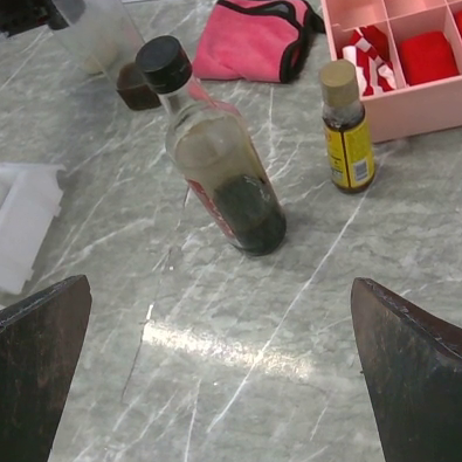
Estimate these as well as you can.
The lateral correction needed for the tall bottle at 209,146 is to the left.
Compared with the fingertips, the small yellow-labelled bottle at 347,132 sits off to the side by ten centimetres to the right.
